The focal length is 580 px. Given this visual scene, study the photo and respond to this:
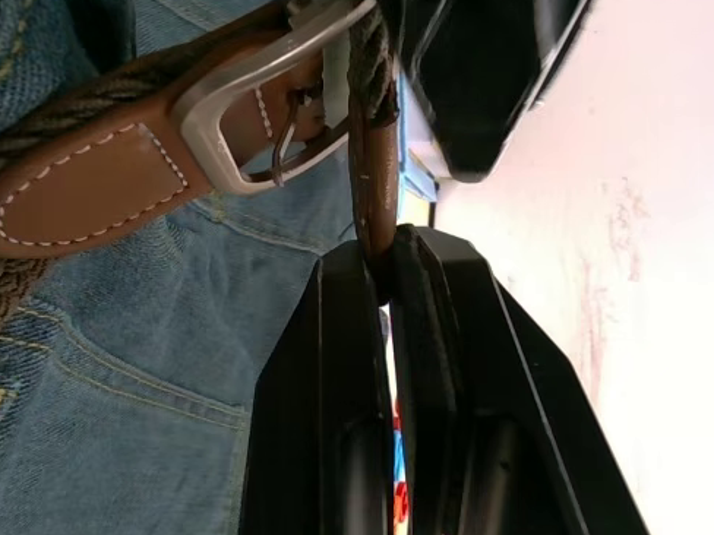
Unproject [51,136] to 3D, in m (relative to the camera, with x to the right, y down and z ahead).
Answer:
(-0.051, -0.022, 0.094)

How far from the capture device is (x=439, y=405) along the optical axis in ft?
0.206

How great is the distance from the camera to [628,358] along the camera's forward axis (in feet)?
2.076

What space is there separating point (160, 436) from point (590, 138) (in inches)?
23.99

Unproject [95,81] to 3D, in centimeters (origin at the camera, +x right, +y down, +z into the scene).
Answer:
(-4.3, -3.1, 9.3)

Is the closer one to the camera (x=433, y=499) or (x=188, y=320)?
(x=433, y=499)

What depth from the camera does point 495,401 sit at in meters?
0.062

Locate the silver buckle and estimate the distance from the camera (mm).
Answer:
(267, 107), 101 mm

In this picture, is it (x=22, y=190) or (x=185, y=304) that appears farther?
(x=185, y=304)

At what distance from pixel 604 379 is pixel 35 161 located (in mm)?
649

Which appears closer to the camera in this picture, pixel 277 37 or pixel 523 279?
pixel 277 37

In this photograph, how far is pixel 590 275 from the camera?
0.654 meters

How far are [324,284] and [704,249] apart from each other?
66.0 centimetres

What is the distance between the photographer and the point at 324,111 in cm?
10.4

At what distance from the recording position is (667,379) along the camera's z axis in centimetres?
61.9

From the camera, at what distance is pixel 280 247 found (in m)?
0.292

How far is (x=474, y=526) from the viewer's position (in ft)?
0.214

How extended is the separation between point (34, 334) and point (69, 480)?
5.1 centimetres
